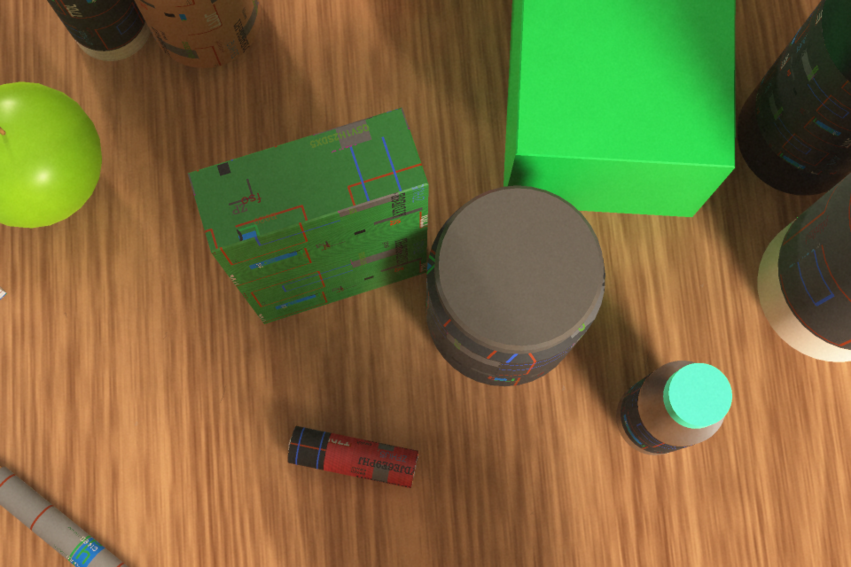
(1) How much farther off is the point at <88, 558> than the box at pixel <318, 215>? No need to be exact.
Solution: 12 cm
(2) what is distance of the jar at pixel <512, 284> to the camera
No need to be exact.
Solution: 56 cm
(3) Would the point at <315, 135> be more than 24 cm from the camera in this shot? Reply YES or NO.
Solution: YES
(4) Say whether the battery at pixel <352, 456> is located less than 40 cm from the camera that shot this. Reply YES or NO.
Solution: NO
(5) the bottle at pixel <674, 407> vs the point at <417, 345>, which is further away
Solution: the point at <417, 345>
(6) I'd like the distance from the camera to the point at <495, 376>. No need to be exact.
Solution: 62 cm
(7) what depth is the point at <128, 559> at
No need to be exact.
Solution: 64 cm
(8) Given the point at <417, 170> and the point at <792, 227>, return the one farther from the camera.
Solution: the point at <792, 227>
